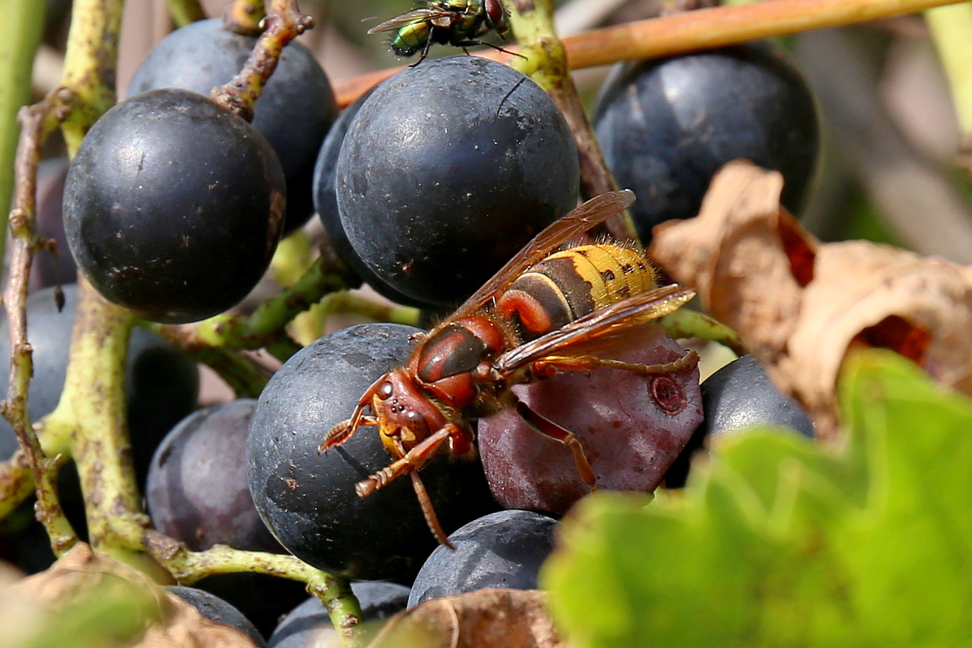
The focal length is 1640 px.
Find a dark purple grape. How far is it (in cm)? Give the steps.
Pixel: (332, 476)
Edges: (299, 351), (396, 577)
Apparent size = sqrt((396 - 299)**2 + (577 - 351)**2) = 246 px
True size ~ 1.8 cm
Distance = focal length * true size / apparent size = 1640 * 1.8 / 246 = 12.0 cm
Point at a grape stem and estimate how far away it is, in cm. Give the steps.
Pixel: (261, 565)
Edges: (143, 540), (358, 606)
Apparent size = sqrt((358 - 143)**2 + (606 - 540)**2) = 225 px
True size ~ 1.7 cm
Distance = focal length * true size / apparent size = 1640 * 1.7 / 225 = 12.4 cm
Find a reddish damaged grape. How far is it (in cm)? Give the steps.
Pixel: (603, 428)
Edges: (486, 477), (698, 385)
Apparent size = sqrt((698 - 486)**2 + (477 - 385)**2) = 231 px
True size ~ 1.7 cm
Distance = focal length * true size / apparent size = 1640 * 1.7 / 231 = 12.1 cm
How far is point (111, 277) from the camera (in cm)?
12.7
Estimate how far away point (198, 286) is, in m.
0.127
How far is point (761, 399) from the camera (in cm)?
11.8
